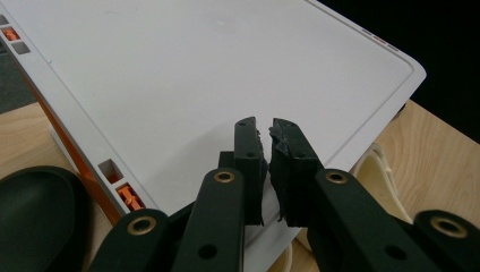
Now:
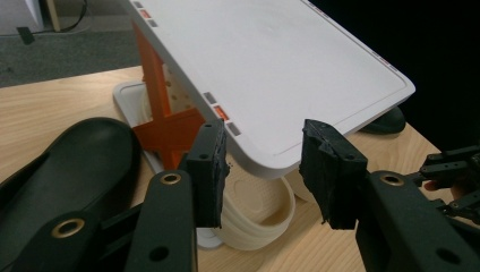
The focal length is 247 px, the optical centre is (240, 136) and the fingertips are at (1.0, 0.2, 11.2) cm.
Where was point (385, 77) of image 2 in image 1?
[385, 63]
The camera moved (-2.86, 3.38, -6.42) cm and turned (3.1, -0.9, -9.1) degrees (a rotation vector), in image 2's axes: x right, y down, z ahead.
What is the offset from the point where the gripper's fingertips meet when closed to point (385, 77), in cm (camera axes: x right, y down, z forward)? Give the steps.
Match in image 1: (385, 63)
Lens distortion: small
Corrected for the turn = (385, 63) rotated by (-3.1, 0.9, 9.1) degrees = (397, 101)
Parallax in y = 101 - 77 = 24 px
Pixels from centre = 101 - 136 = -35 px
Depth = (focal length * move down - pixels from centre * move ahead) / parallax = (247 * 3.38 - (-35) * (-6.42)) / 24 = (834.86 - 224.7) / 24 = 610.16 / 24 = 25.4 cm
Right of the camera ~ 15.1 cm
Down from the camera ~ -6.1 cm
From the fingertips = (right, down, depth) - fingertips = (15.1, -6.1, 25.4) - (1.0, 0.2, 11.2) = (14.1, -6.3, 14.2) cm
If I closed now, would that point be between the fingertips? no
